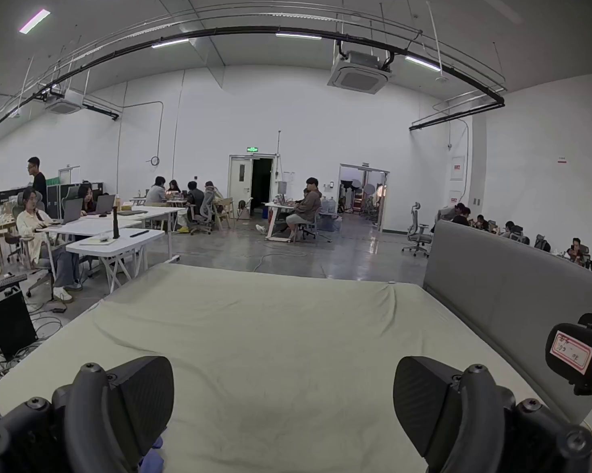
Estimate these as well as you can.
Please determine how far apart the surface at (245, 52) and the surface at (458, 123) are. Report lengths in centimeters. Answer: 738 cm.
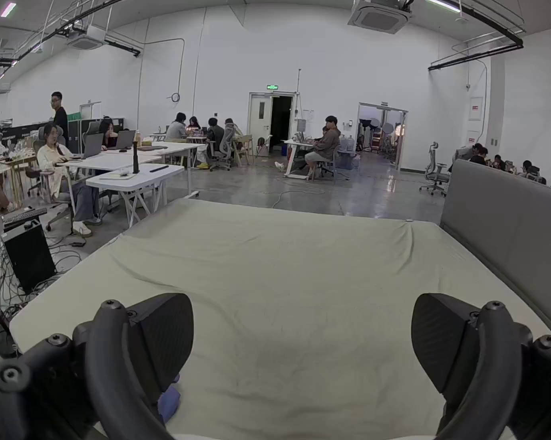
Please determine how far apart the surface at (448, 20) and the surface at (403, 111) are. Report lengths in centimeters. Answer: 354 cm.
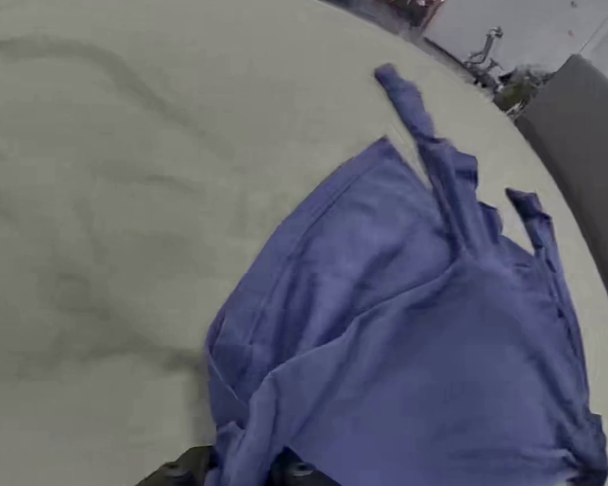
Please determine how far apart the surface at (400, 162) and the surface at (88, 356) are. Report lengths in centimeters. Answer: 34 cm.
